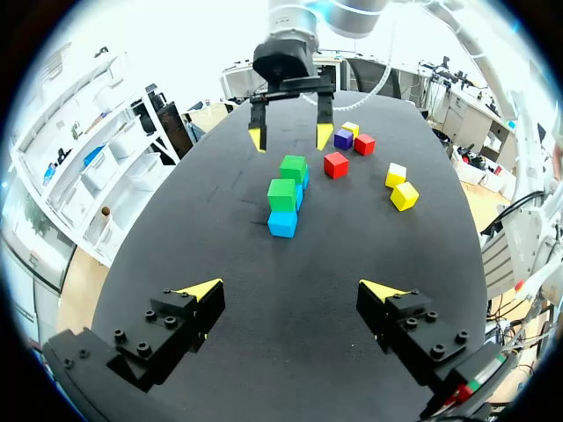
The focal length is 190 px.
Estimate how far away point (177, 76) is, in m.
1.509
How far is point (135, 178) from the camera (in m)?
1.190
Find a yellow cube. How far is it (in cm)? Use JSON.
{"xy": [405, 195], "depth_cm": 23.0}
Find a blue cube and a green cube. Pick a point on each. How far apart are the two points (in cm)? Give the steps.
Blue cube: pixel (282, 223), depth ≈ 22.8 cm
Green cube: pixel (282, 193), depth ≈ 21.8 cm
Gap in the image plane ≈ 3.6 cm
Depth gap = 22.8 − 21.8 = 1.0 cm
Straight-line distance = √(gap in the image plane² + depth gap²) = √(3.6² + 1.0²) = 3.7 cm
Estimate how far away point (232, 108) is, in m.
1.072
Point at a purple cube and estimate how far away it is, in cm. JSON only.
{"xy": [343, 136], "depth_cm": 33.4}
